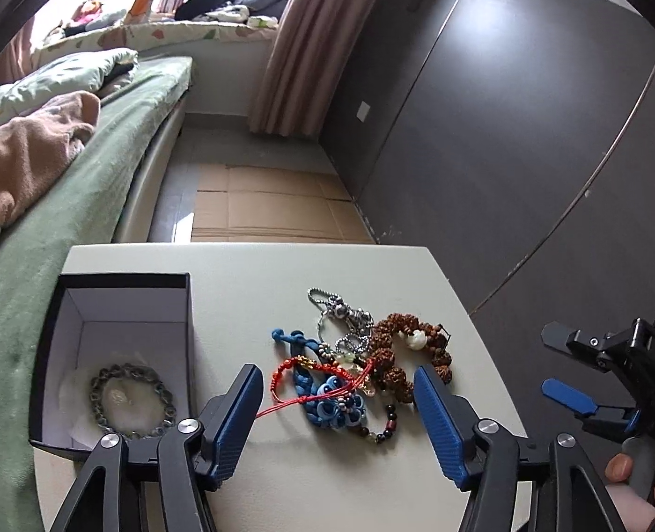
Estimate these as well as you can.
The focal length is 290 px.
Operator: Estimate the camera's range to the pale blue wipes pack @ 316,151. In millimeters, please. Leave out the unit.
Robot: not visible
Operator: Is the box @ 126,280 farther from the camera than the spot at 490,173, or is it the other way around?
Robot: spot at 490,173
